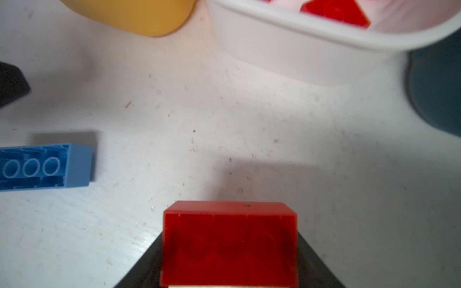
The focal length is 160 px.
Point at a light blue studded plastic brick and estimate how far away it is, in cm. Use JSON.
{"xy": [47, 166], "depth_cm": 12.4}
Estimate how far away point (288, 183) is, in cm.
13.0
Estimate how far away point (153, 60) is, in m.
0.155
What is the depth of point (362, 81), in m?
0.141
